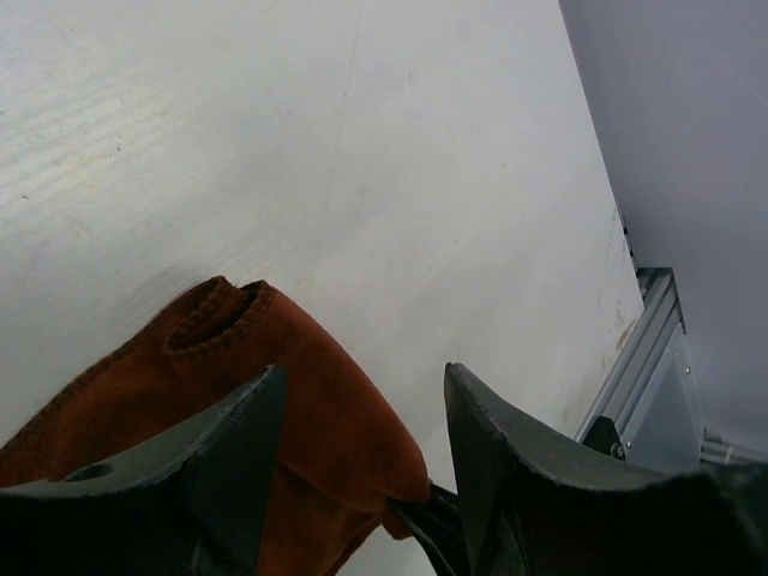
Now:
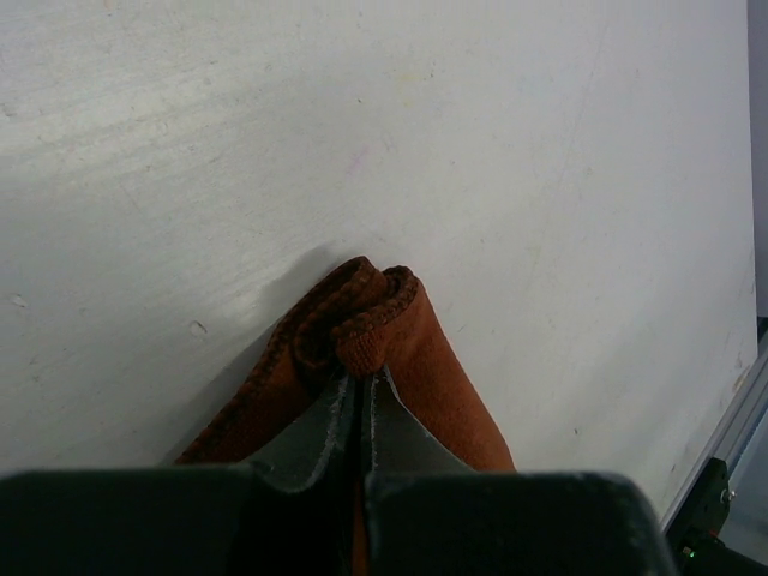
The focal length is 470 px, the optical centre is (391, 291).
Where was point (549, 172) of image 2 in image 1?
[307, 203]
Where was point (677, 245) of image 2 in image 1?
[507, 230]
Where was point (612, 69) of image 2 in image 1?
[374, 82]
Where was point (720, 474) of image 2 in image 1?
[606, 431]
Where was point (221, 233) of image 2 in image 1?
out of view
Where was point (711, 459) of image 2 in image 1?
[598, 417]
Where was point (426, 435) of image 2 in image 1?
on the gripper
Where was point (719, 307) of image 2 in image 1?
[581, 275]
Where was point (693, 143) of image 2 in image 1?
[507, 128]
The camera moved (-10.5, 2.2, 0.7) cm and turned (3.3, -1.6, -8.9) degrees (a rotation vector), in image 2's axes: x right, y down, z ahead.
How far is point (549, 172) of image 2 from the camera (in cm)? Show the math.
Same point in image 1: (307, 203)
Lens distortion: small
With the camera's turn undone = (307, 203) rotated by (-3.3, 1.6, 8.9) degrees = (333, 220)
Disparity in x = 333 − 549 = -216 px
Pixels from centre = 333 − 391 = -58 px
Depth = (focal length × move right − pixels from centre × move ahead) / disparity = (470 × (-10.5) − (-58) × 0.7) / (-216) = (-4935 − (-40.6)) / (-216) = -4894.4 / (-216) = 22.7 cm
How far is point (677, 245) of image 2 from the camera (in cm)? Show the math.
Same point in image 1: (507, 230)
Lens distortion: small
With the camera's turn undone = (507, 230) rotated by (-3.3, 1.6, 8.9) degrees = (526, 277)
Disparity in x = 526 − 677 = -151 px
Pixels from centre = 526 − 391 = 135 px
Depth = (focal length × move right − pixels from centre × move ahead) / disparity = (470 × (-10.5) − 135 × 0.7) / (-151) = (-4935 − 94.5) / (-151) = -5029.5 / (-151) = 33.3 cm
